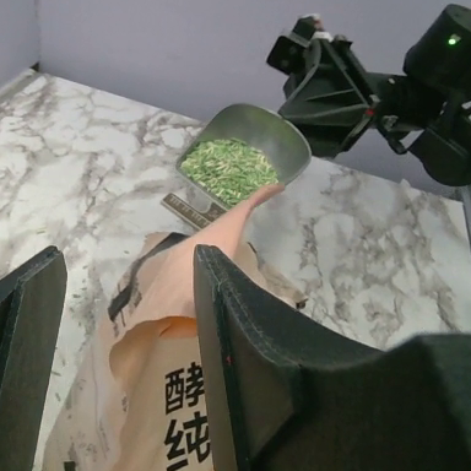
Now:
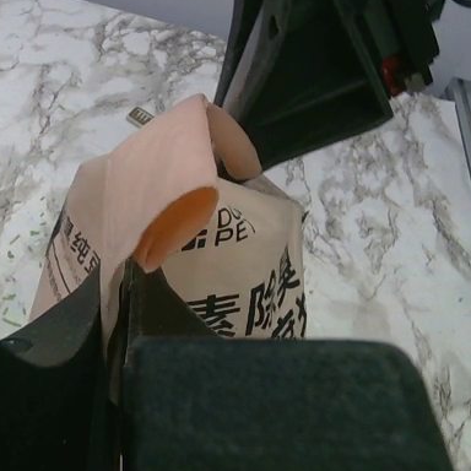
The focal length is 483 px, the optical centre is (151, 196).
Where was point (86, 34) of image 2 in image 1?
[130, 128]
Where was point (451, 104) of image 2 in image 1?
[460, 204]
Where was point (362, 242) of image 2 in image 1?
[368, 324]
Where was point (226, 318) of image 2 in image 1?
hidden
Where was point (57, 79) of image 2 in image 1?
[103, 165]
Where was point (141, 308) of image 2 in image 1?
on the gripper
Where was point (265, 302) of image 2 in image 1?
hidden
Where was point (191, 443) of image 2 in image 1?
on the gripper
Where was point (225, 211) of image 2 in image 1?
hidden
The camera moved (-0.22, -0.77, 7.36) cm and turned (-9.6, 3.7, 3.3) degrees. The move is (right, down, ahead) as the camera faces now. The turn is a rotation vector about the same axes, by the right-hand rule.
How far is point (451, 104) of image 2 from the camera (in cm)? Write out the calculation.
Same point in image 1: (460, 204)
Lens distortion: small
Corrected for the turn = (460, 204) rotated by (9.6, -3.7, -3.3) degrees = (419, 107)
Disparity in x = 419 − 451 = -32 px
Pixels from centre = 419 − 151 = 268 px
Depth = (focal length × move right − pixels from centre × move ahead) ÷ disparity = (483 × (-0.22) − 268 × 7.36) ÷ (-32) = (-106.26 − 1972.48) ÷ (-32) = -2078.74 ÷ (-32) = 65.0 cm
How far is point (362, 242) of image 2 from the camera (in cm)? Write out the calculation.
Same point in image 1: (368, 324)
Lens distortion: small
Corrected for the turn = (368, 324) rotated by (9.6, -3.7, -3.3) degrees = (331, 227)
Disparity in x = 331 − 362 = -31 px
Pixels from centre = 331 − 151 = 180 px
Depth = (focal length × move right − pixels from centre × move ahead) ÷ disparity = (483 × (-0.22) − 180 × 7.36) ÷ (-31) = (-106.26 − 1324.8) ÷ (-31) = -1431.06 ÷ (-31) = 46.2 cm
